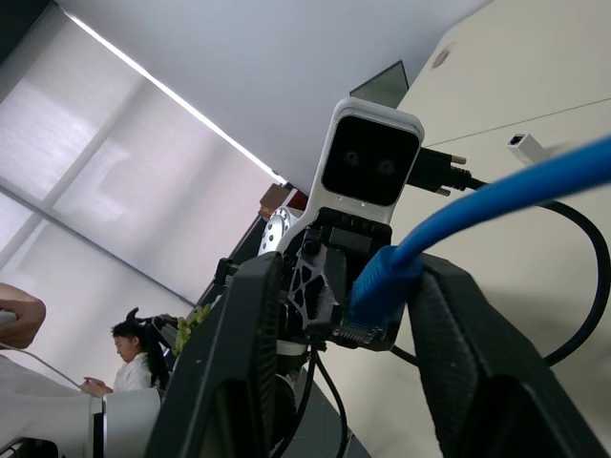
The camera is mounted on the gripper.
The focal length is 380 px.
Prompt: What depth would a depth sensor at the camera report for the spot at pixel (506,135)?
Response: 17 inches

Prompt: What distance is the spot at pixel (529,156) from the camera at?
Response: 14 inches

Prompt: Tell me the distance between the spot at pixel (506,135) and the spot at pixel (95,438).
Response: 19 inches

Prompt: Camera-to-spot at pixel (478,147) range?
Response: 18 inches

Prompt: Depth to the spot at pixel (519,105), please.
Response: 17 inches

